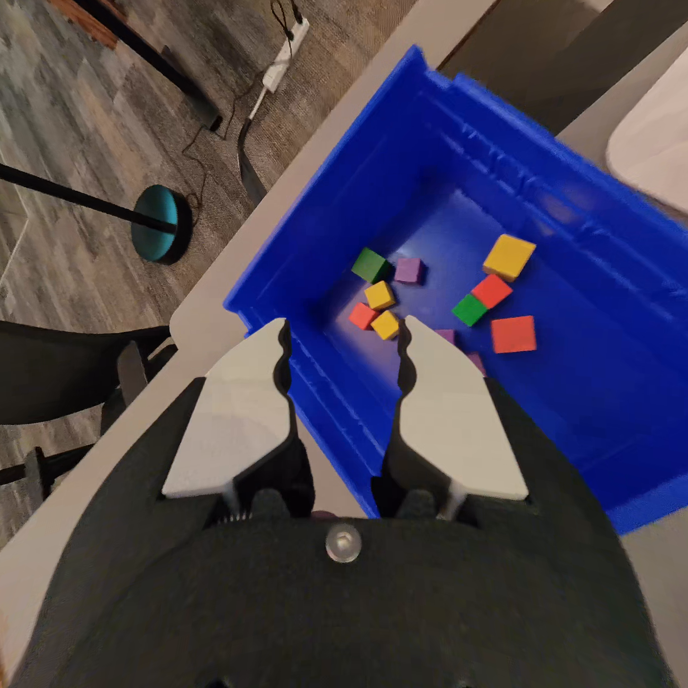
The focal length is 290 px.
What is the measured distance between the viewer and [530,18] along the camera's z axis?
226 millimetres

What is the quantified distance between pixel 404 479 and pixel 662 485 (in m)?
0.20

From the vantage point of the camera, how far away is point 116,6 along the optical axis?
1.62 metres

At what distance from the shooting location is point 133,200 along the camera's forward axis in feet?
5.30

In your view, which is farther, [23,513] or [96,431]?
[23,513]

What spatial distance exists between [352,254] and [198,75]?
69.26 inches

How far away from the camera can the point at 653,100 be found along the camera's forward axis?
0.641 feet

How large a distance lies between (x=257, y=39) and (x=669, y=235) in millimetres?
1735

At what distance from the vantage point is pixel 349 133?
0.18 m

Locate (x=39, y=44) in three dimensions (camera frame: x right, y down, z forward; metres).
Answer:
(-2.111, -2.074, 2.002)

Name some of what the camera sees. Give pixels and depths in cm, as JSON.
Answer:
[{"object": "blue box", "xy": [558, 175], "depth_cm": 14.9}, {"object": "green cube", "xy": [369, 264], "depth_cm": 25.9}, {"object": "big yellow cube", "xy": [508, 256], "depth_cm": 21.4}, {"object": "purple cube", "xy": [409, 270], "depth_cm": 25.0}, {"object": "large red cube", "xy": [514, 334], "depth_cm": 21.4}]

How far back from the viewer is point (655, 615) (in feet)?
0.67

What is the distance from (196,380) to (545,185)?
20.1cm

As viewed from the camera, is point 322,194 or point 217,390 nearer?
point 217,390

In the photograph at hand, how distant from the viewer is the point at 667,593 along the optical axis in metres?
0.20

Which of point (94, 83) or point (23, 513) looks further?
point (23, 513)

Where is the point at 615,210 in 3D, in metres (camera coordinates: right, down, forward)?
(0.129, -0.064, 0.138)

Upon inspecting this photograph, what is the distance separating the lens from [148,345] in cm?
79.4
